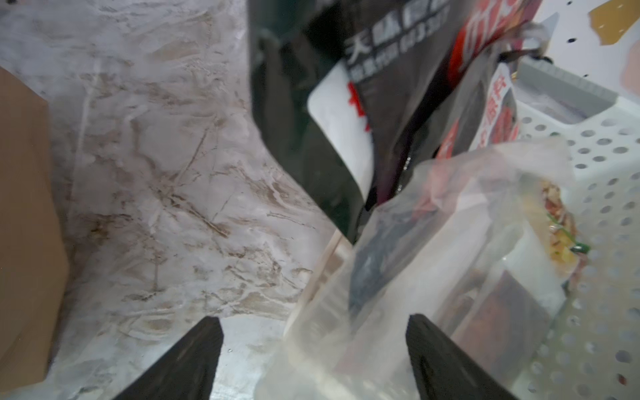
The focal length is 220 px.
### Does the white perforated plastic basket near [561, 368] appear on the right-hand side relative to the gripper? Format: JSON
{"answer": true}

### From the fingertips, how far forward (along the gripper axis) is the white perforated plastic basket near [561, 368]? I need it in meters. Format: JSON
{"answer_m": 0.040}

